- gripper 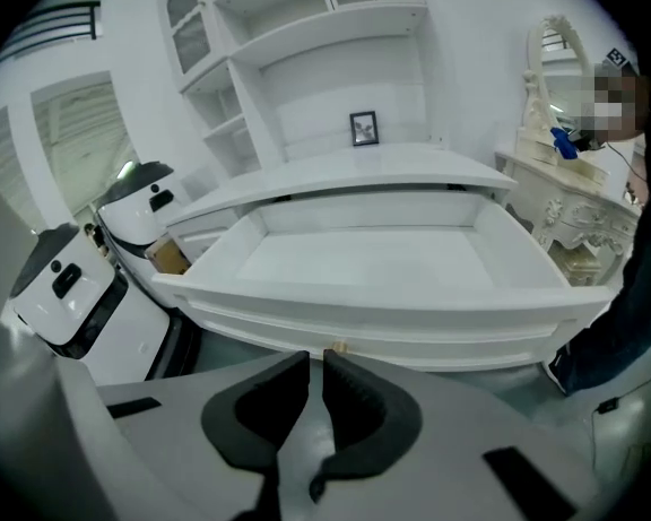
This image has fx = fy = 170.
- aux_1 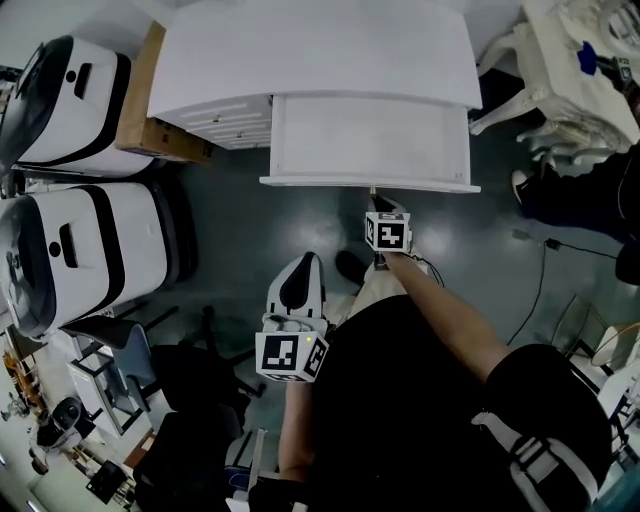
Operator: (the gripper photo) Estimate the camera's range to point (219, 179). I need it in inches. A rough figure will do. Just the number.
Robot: 30
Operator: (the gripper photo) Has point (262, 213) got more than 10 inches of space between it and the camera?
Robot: yes
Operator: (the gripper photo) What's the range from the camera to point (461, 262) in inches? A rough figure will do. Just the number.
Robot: 10
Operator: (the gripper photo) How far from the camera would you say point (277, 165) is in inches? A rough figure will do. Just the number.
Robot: 30
